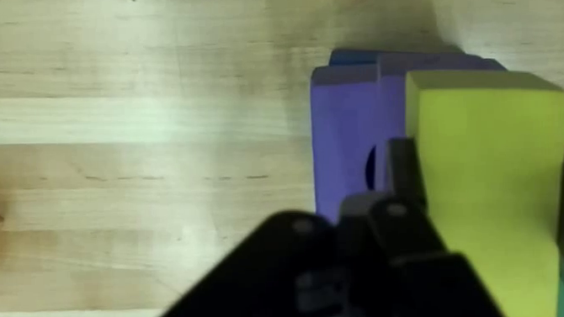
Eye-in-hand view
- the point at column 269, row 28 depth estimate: 33 cm
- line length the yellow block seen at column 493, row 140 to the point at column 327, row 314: 6 cm
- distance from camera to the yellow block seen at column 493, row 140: 15 cm
